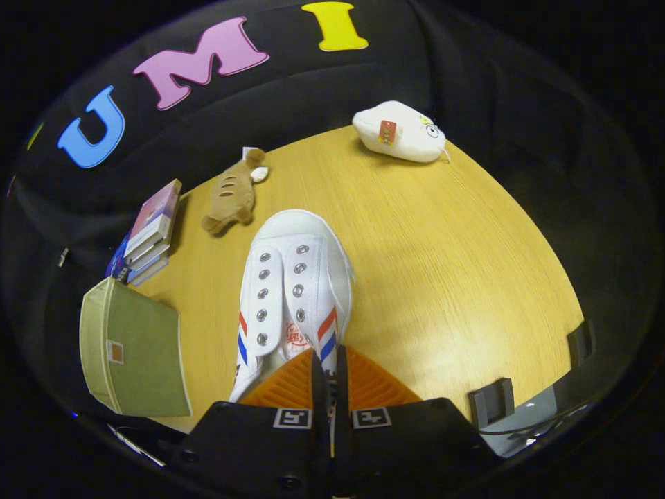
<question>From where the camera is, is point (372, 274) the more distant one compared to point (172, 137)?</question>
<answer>no</answer>
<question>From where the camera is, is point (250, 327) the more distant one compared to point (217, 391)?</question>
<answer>no</answer>
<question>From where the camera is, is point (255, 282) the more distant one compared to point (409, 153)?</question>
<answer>no</answer>
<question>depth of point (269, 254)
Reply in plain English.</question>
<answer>Point (269, 254) sits about 168 millimetres away.</answer>
